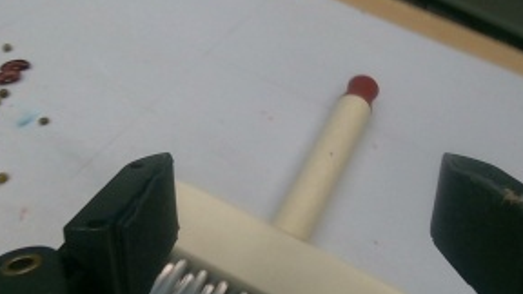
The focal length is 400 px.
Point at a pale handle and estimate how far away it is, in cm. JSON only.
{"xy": [304, 202], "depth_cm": 21.5}
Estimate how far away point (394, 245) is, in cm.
21.2
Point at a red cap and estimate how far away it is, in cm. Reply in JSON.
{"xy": [364, 88], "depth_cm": 26.9}
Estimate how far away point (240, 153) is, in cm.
23.1
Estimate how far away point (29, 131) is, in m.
0.212
